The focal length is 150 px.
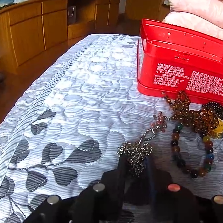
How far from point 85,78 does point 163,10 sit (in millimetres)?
3847

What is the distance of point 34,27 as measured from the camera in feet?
3.88

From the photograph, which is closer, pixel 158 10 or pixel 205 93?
pixel 205 93

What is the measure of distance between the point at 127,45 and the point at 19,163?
324mm

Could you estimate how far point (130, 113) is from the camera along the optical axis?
16.6 cm

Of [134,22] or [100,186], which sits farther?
[134,22]

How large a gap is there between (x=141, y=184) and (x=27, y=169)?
0.10 m

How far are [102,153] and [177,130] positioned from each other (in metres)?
0.08

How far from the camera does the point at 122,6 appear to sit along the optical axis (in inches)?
127.37

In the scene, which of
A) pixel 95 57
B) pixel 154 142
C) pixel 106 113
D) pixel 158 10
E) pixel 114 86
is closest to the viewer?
pixel 154 142

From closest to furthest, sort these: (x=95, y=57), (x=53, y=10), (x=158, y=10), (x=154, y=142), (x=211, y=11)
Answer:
(x=154, y=142) < (x=95, y=57) < (x=211, y=11) < (x=53, y=10) < (x=158, y=10)

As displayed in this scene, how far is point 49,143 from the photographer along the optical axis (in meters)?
0.14

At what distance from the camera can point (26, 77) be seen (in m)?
1.21

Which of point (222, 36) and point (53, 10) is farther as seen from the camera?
point (53, 10)

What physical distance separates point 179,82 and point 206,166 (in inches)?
4.15

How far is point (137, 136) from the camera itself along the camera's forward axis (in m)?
0.14

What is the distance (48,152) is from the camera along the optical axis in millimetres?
127

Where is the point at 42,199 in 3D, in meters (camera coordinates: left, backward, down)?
(0.058, -0.095, 0.067)

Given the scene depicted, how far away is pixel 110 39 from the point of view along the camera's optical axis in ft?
1.18

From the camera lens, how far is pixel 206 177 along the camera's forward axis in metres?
0.11

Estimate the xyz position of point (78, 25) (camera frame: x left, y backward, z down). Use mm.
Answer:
(471, -1679, -1113)

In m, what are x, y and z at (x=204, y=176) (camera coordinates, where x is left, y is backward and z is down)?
(-0.085, -0.109, 0.060)
